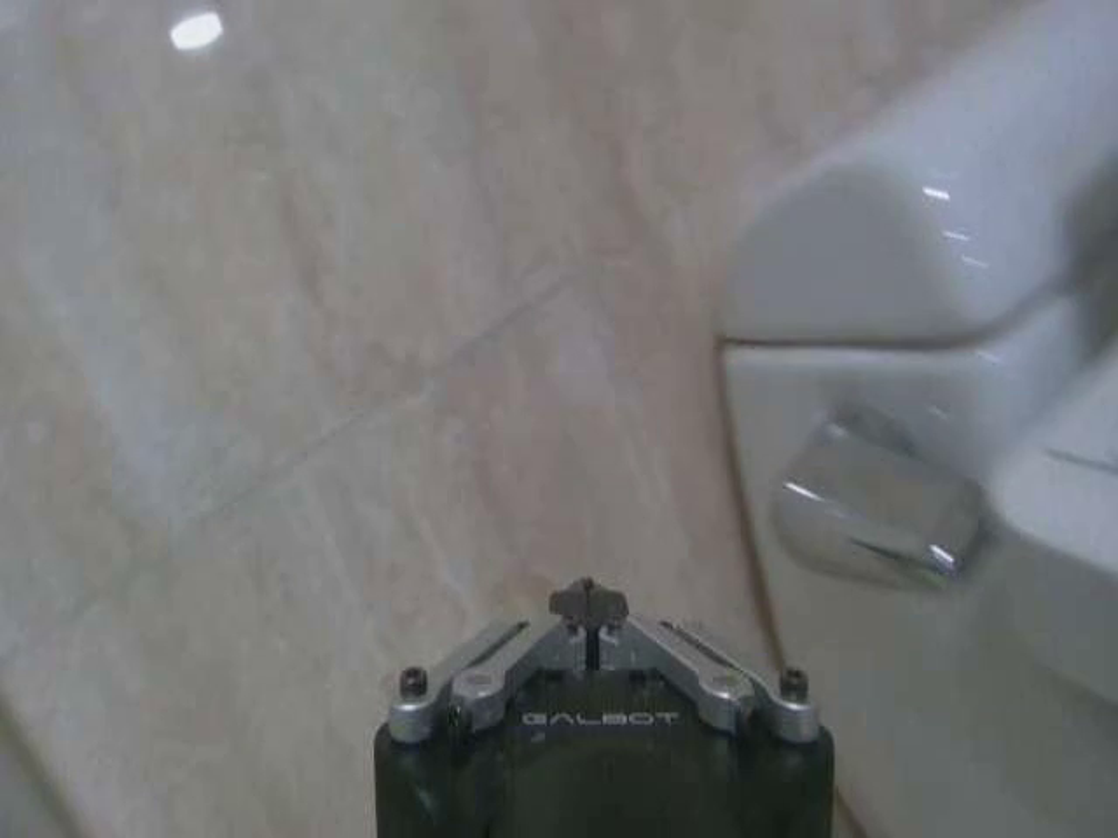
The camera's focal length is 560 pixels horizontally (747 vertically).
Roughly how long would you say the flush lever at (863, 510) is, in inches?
It's 2.8 in long.
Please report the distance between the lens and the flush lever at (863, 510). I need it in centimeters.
20.4 cm.
